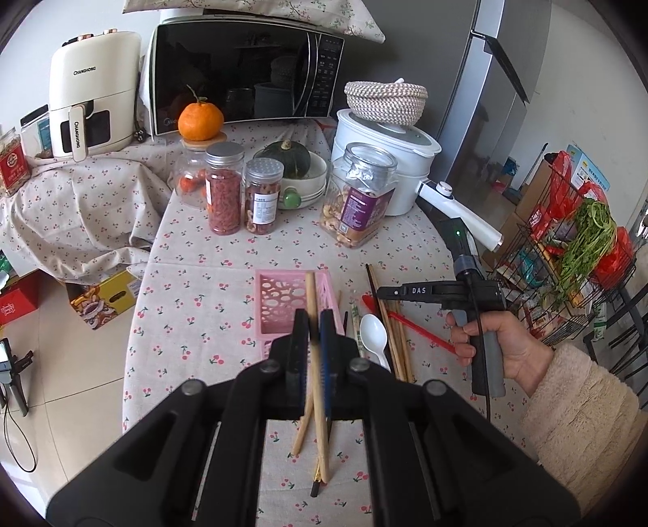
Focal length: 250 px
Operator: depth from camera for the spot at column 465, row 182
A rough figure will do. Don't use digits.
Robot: Seventy-one centimetres
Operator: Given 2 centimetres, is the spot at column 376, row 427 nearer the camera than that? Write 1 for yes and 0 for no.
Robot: 0
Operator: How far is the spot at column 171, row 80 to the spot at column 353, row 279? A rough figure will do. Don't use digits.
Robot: Fifty centimetres
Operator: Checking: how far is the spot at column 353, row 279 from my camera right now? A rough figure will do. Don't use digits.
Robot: Thirty-nine centimetres
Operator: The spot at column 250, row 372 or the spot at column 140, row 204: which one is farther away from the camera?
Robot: The spot at column 140, row 204
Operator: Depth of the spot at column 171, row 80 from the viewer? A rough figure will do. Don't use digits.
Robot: Thirty-three centimetres
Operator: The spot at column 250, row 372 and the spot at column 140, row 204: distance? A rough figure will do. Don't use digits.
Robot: Fifty-five centimetres
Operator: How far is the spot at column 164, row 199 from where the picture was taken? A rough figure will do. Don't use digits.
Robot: Fifty centimetres
